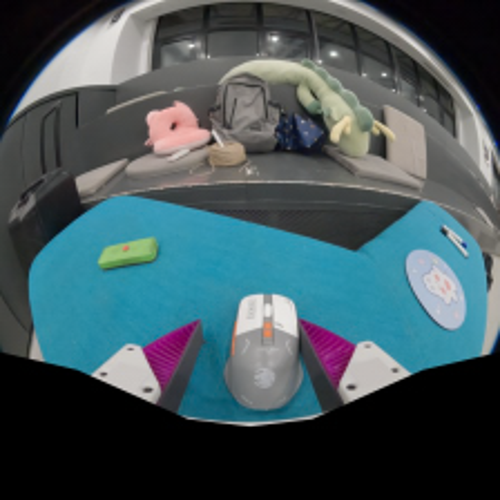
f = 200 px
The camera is 19.3 centimeters above the table.
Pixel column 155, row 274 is 0.0 centimeters above the table.
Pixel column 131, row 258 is 1.5 centimeters above the table.
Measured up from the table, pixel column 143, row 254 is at 1.8 centimeters.
